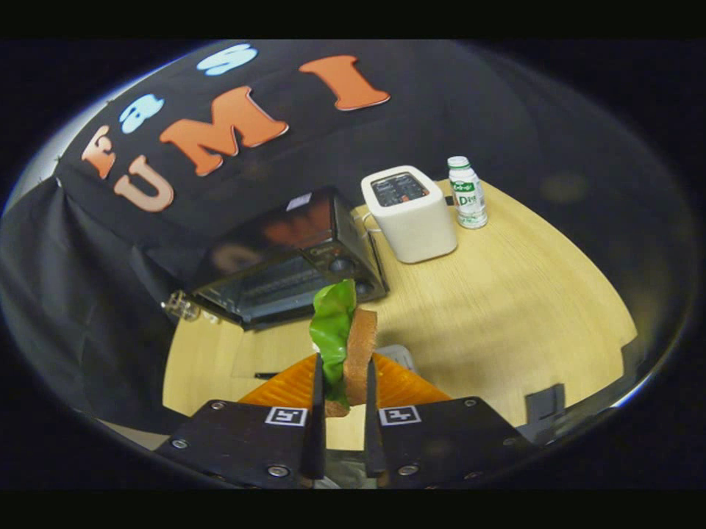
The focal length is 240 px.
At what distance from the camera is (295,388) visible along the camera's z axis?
97 mm

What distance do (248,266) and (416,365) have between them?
0.303 m

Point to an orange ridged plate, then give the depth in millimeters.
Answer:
(408, 383), 102 millimeters

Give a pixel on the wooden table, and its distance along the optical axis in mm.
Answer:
(515, 308), 303 mm

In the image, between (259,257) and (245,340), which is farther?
(245,340)

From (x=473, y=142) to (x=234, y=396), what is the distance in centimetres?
100.3

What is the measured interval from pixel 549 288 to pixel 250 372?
1.949 feet

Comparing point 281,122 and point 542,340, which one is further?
point 281,122

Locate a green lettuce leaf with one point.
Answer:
(332, 323)

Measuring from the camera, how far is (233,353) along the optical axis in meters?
0.495

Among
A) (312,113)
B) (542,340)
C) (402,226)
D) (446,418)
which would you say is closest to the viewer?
(446,418)

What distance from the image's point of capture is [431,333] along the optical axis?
13.55 inches

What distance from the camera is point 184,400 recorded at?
0.438 meters

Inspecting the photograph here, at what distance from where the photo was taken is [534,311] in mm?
282

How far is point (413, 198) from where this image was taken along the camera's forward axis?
35.0 centimetres

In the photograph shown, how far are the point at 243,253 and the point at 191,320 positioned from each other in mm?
585

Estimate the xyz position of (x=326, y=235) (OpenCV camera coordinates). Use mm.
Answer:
(-33, -42, 302)

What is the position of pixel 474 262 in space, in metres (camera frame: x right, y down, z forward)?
(0.222, -0.006, 0.401)

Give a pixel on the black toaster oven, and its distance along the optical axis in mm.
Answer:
(287, 257), 316 mm

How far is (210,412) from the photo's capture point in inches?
2.41

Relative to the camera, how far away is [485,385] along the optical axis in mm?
247

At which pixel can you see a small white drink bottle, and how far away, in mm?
(468, 193), 402 mm

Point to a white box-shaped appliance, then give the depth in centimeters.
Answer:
[410, 213], 35.5 centimeters
